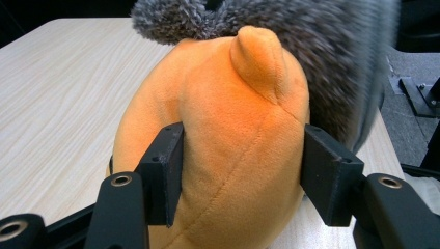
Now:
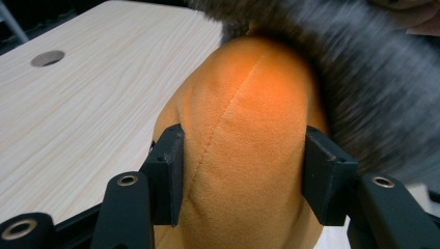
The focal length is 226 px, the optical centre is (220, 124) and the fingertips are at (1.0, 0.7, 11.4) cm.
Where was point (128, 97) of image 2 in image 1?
[72, 116]
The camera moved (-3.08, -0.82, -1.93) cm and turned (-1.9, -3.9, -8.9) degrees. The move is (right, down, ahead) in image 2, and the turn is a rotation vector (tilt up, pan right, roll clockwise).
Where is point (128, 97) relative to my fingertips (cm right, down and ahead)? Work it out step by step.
In image 1: (72, 116)
Lens distortion: small
Without the rotation = (72, 116) rotated by (1.9, 3.9, 8.9) degrees = (96, 88)
Disparity in x = 96 - 128 = -32 px
Pixels from centre = 96 - 220 = -124 px
Depth = (focal length * move right - pixels from centre * move ahead) / disparity = (226 * (-3.08) - (-124) * (-1.93)) / (-32) = (-696.08 - 239.32) / (-32) = -935.4 / (-32) = 29.2 cm
Right of the camera = (x - centre x) * depth / focal length = (128 - 220) * 29.2 / 226 = -11.9 cm
Down from the camera = (y - centre y) * depth / focal length = (97 - 124) * 29.2 / 226 = -3.5 cm
From the fingertips = (right, down, depth) - fingertips = (-11.9, -3.5, 29.2) - (1.0, 0.7, 11.4) = (-12.9, -4.2, 17.8) cm
Would the fingertips close on that exact spot? no
